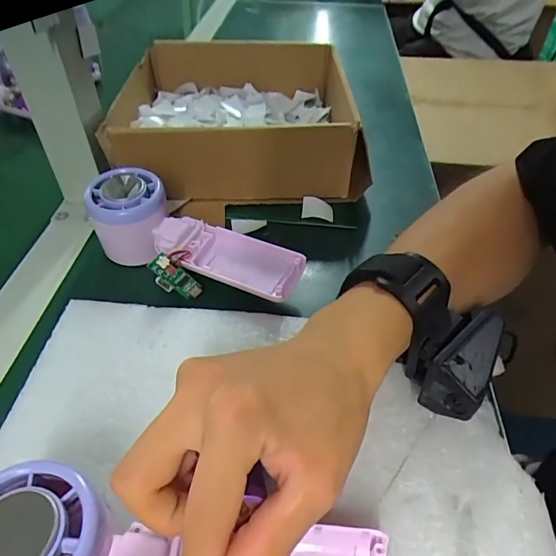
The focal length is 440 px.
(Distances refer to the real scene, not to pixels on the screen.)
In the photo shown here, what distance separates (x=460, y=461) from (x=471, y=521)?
0.093 feet

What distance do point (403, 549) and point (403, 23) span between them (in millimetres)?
1314

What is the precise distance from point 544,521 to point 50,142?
0.420 m

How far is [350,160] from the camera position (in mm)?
368

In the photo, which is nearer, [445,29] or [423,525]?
[423,525]

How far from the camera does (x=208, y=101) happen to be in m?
0.477

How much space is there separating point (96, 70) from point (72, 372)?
503 millimetres

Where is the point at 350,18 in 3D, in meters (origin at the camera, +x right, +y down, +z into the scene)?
(0.142, -0.508, 0.860)

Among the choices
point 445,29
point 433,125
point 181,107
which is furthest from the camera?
point 445,29

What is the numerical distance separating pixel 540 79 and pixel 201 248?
800 mm

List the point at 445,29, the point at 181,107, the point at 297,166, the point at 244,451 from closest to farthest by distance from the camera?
the point at 244,451 → the point at 297,166 → the point at 181,107 → the point at 445,29

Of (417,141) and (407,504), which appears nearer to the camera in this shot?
(407,504)

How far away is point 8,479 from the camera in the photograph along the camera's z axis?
17.2 cm

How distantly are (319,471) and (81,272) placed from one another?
0.227 meters

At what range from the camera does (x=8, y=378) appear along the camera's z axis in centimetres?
26.5

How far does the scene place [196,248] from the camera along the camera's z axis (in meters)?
0.325

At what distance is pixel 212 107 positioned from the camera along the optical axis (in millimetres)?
466

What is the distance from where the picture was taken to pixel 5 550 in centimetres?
15.5

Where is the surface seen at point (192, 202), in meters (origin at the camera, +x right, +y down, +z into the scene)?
(-0.076, -0.067, 0.395)

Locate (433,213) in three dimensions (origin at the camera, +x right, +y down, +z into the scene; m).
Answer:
(0.109, -0.045, 0.309)

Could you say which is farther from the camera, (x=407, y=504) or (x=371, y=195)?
(x=371, y=195)

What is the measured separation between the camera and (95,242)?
0.331m

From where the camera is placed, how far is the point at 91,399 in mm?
252
